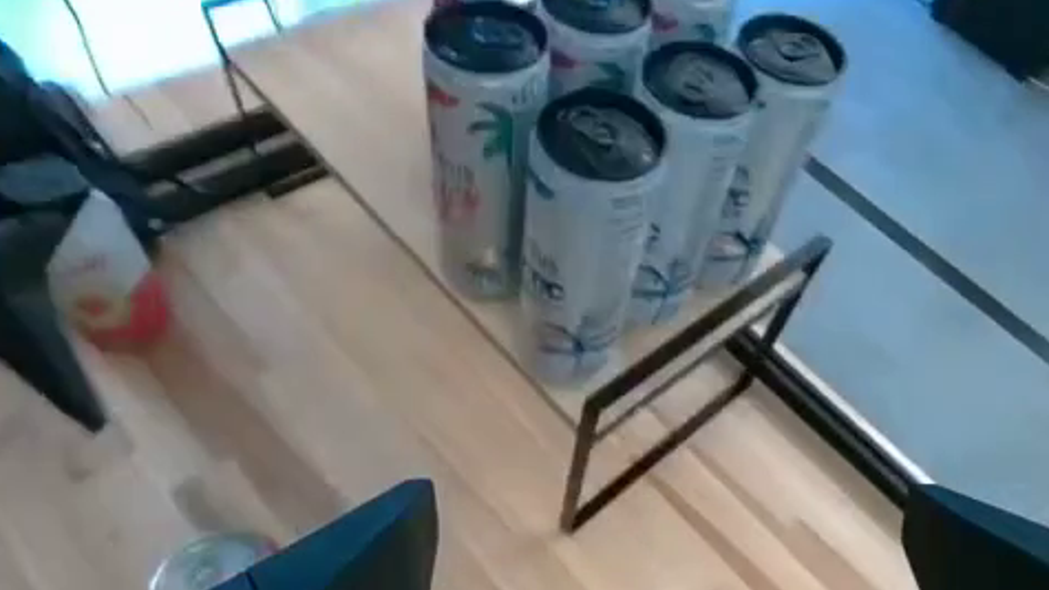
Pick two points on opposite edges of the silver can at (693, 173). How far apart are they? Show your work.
Real span ≈ 13.0 cm
Opposite edges: (689, 290), (699, 43)
Span in pixels = √((699 - 689)² + (290 - 43)²) = 247 px
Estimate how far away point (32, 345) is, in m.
0.27
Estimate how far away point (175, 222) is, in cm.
59.9
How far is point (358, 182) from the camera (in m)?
0.46
